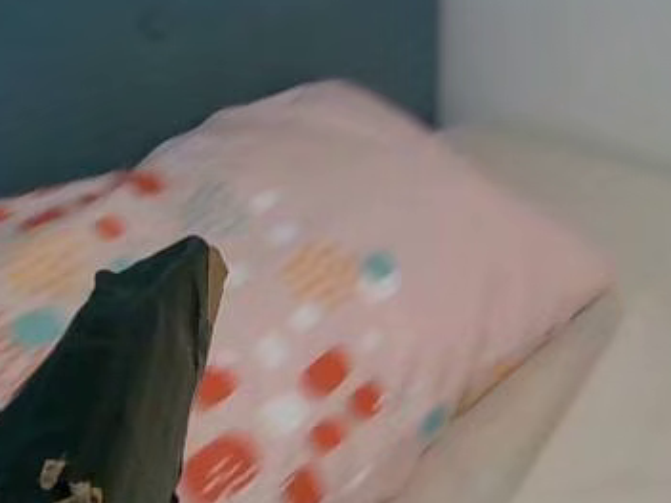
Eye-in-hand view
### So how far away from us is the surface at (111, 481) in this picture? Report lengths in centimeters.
7.2 cm

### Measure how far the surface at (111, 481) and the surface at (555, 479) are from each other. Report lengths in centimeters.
55.1 cm

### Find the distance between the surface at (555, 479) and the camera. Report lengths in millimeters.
574 mm

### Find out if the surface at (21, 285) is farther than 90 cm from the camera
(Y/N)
N

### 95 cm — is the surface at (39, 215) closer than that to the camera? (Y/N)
Y

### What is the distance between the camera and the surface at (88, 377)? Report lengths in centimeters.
7.7 cm

